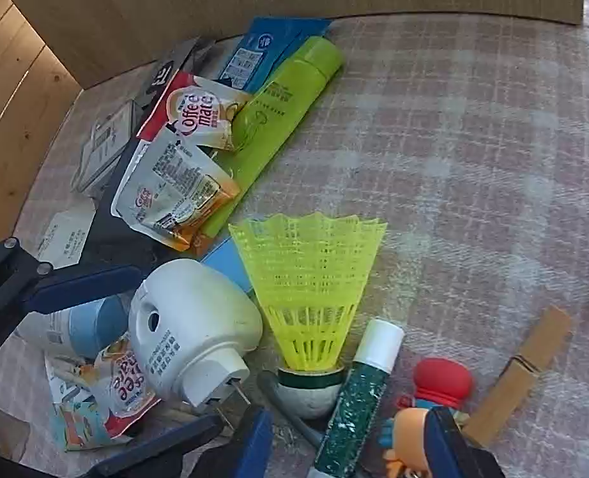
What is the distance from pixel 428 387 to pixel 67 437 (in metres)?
0.256

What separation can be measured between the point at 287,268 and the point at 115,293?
0.090 meters

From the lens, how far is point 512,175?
0.156m

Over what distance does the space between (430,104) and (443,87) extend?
14 mm

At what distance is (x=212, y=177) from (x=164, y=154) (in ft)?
0.106

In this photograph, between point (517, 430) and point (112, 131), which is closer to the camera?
point (517, 430)

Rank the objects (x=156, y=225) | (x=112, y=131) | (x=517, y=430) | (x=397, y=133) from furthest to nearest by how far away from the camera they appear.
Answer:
1. (x=112, y=131)
2. (x=156, y=225)
3. (x=397, y=133)
4. (x=517, y=430)

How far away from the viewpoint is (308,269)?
14.0 centimetres

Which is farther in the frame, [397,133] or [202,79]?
[202,79]

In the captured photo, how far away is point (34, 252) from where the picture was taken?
1.179 ft

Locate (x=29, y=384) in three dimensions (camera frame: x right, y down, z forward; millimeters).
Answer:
(-253, 118, 287)

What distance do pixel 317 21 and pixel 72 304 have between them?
0.772 ft

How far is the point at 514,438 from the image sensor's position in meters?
0.115

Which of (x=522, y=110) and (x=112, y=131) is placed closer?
(x=522, y=110)

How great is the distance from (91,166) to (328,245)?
0.250 metres

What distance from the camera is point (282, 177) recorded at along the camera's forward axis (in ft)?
0.709

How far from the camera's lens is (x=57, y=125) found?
0.454 metres

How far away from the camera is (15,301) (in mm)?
137

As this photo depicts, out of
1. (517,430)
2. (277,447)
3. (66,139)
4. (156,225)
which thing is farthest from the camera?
(66,139)

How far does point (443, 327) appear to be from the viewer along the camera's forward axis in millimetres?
146

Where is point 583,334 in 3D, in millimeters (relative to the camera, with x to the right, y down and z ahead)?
(110, 32, 117)

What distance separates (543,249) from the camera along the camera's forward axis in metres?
0.138

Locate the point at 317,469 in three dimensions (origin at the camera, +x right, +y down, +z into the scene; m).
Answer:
(0.007, 0.083, 0.126)
